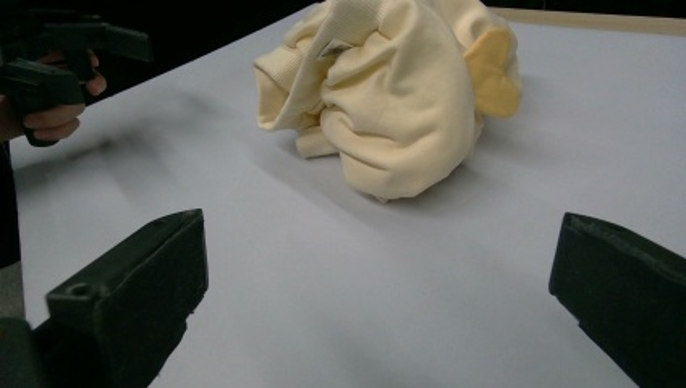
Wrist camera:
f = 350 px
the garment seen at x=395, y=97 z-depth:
191 mm.
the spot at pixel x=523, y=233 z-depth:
185 mm.
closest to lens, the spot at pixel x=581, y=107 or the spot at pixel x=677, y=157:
The spot at pixel x=677, y=157.
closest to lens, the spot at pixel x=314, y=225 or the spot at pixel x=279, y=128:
The spot at pixel x=314, y=225.
